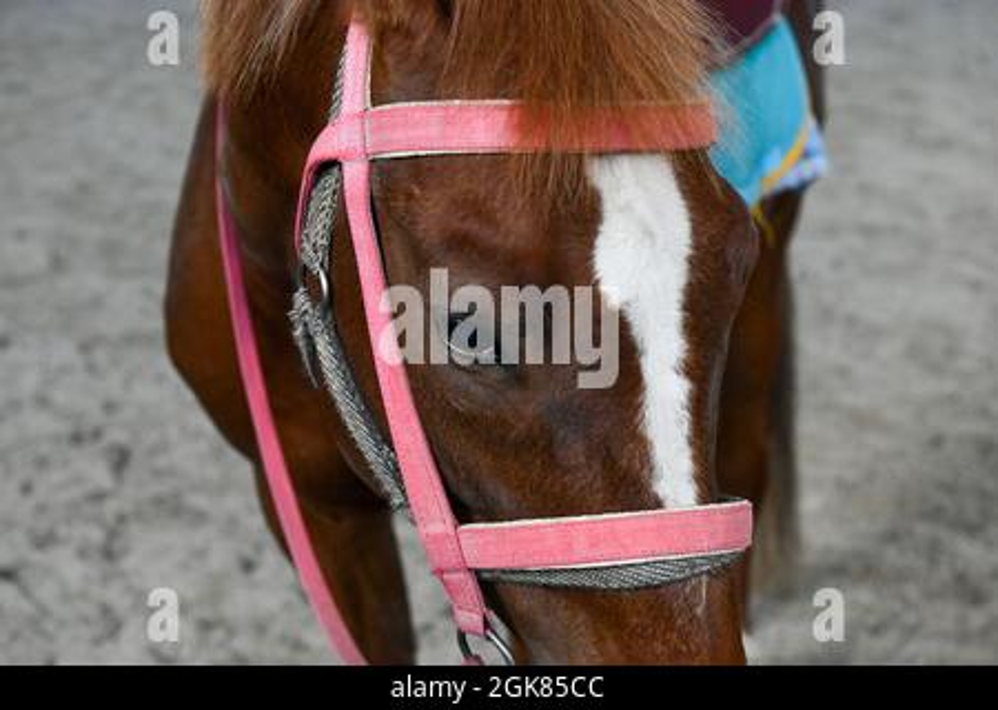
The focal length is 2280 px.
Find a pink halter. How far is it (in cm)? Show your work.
Pixel: (395, 391)
Edge pixels: (360, 23), (493, 635)
Apparent size = √((493 − 360)² + (635 − 23)²) = 626 px
True size ≈ 38.0 cm
Distance from the camera = focal length × true size ÷ apparent size = 2280 × 38.0 ÷ 626 = 138.4 cm
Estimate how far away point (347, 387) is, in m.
1.475
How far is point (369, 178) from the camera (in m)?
1.407
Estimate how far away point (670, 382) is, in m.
1.334
